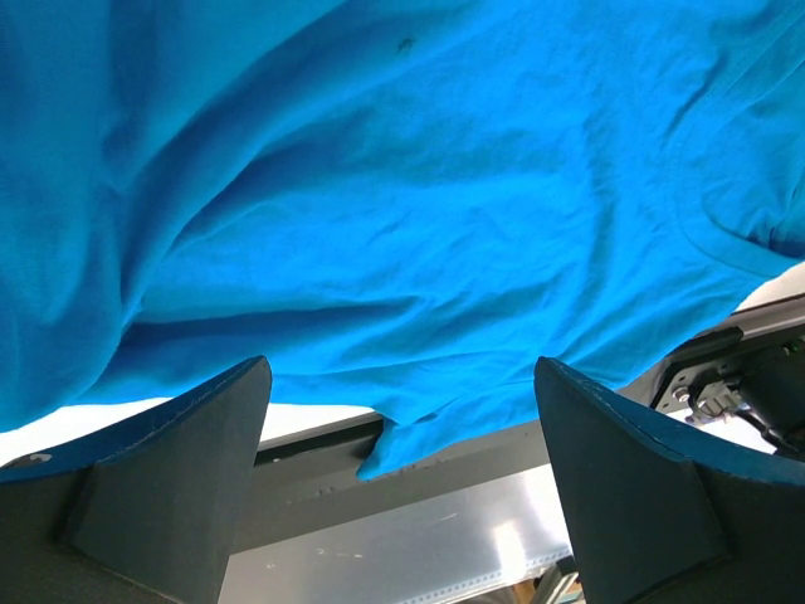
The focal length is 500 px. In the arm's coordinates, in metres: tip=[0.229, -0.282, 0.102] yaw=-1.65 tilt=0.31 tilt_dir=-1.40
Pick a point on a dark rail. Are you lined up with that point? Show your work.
Dark rail: pixel (316, 467)
Where the gripper would land: (342, 213)
Error right in the picture: about -0.038 m
Error up in the picture: about -0.213 m
Picture right, in the arm's axes = (cos(yaw), sin(yaw)) = (cos(-1.65), sin(-1.65)) = (-0.079, -0.997)
Picture up, in the arm's axes = (-sin(yaw), cos(yaw)) = (0.997, -0.079)
Move = error right * picture right + error up * picture up = -0.038 * (-0.079, -0.997) + (-0.213) * (0.997, -0.079) = (-0.209, 0.055) m
Target = tip + move = (0.229, -0.282) + (-0.209, 0.055) = (0.020, -0.227) m
Distance to move = sqrt((-0.209)^2 + 0.055^2) = 0.216 m
Lined up (within 0.02 m)? 0.216 >= 0.02, so no
